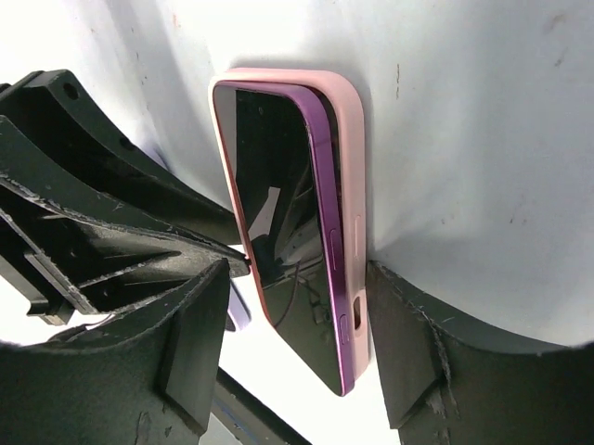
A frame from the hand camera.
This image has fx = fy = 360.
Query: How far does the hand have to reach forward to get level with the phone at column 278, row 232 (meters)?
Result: 0.012
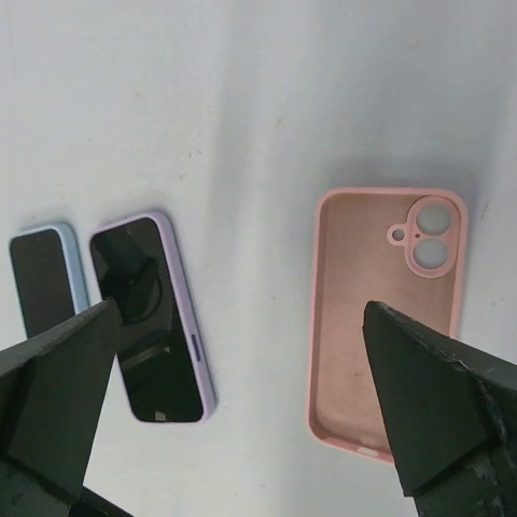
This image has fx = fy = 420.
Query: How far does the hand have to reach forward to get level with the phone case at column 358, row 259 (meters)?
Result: 0.067
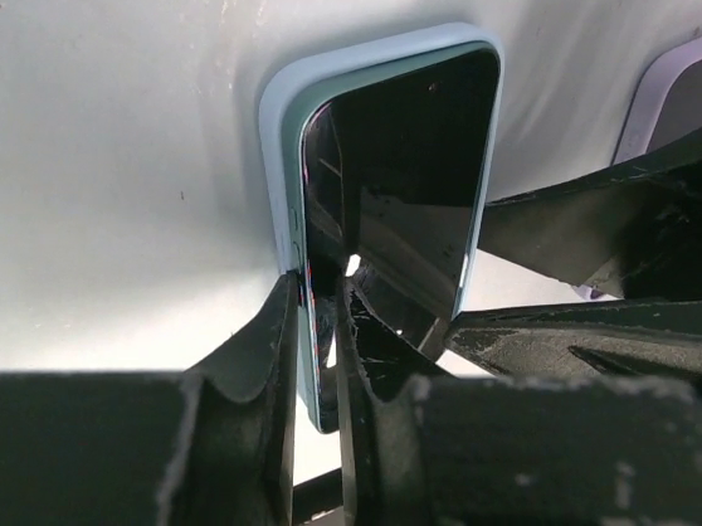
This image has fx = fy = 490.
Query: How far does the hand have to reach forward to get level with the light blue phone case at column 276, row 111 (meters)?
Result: 0.016
